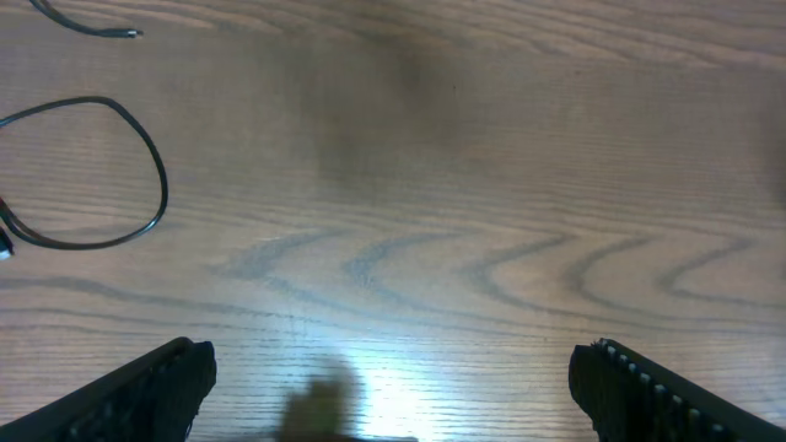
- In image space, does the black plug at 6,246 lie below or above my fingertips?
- In the 2D image, the black plug at 6,246 is above the fingertips.
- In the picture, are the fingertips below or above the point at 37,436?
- In the picture, the fingertips are above the point at 37,436.
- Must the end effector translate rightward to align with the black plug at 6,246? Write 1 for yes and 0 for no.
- 0
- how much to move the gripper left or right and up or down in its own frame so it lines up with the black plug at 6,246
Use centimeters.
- Shift 32.4 cm to the left and 9.1 cm down.
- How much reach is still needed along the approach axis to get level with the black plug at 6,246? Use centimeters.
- 21.5 cm ahead.
